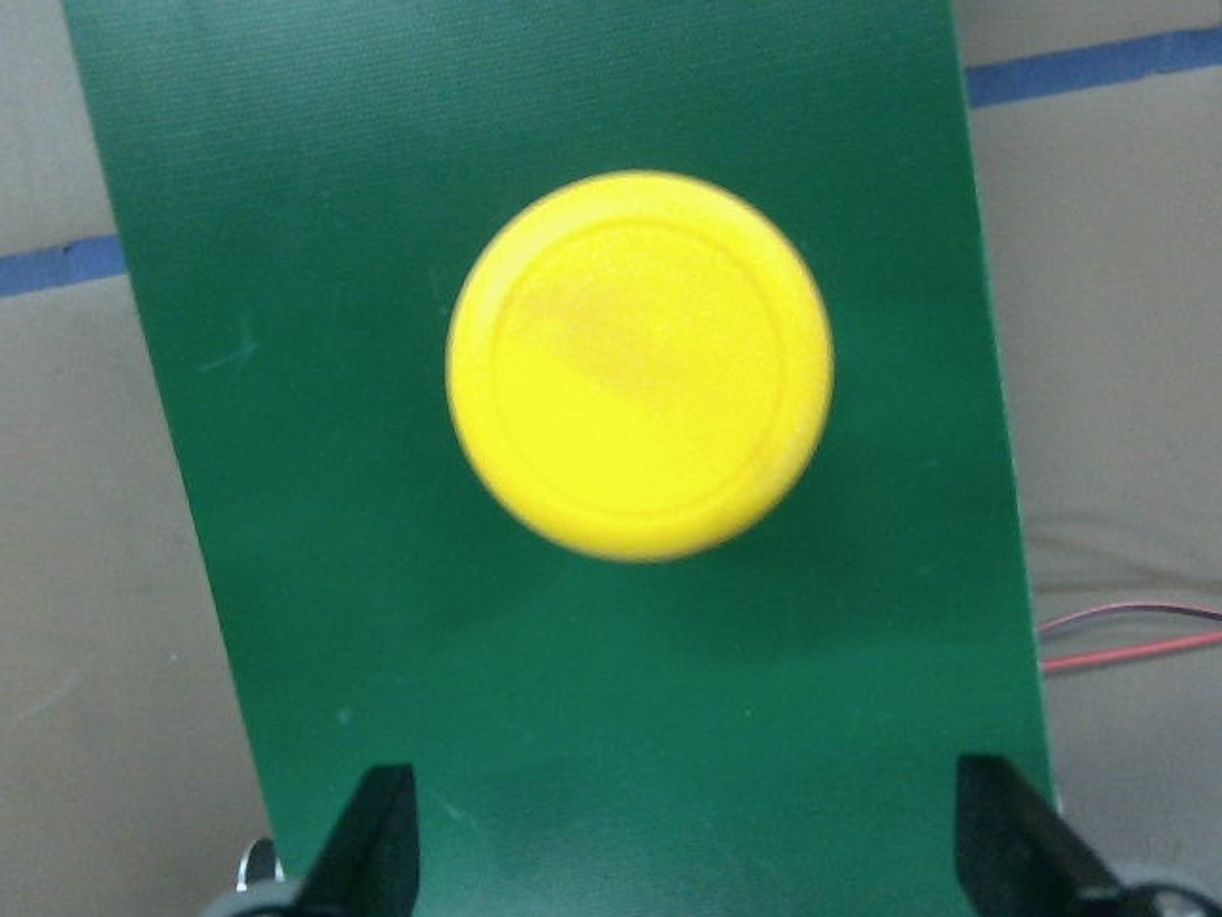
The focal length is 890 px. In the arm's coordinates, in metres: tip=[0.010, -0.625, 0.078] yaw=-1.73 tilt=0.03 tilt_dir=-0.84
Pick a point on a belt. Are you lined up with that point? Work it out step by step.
Belt: pixel (688, 858)
Spot straight below the gripper: (675, 755)
Gap right in the picture ~ 0.001 m
Gap up in the picture ~ -0.021 m
Picture right, in the arm's axes = (cos(yaw), sin(yaw)) = (cos(-1.73), sin(-1.73)) = (-0.159, -0.987)
Picture up, in the arm's axes = (-sin(yaw), cos(yaw)) = (0.987, -0.159)
Move = gap right * picture right + gap up * picture up = 0.001 * (-0.159, -0.987) + (-0.021) * (0.987, -0.159) = (-0.021, 0.002) m
Goal = tip + move = (0.010, -0.625) + (-0.021, 0.002) = (-0.011, -0.623) m
Length of the move = sqrt((-0.021)**2 + 0.002**2) = 0.021 m
Lined up (within 0.02 m)? 0.021 >= 0.02, so no
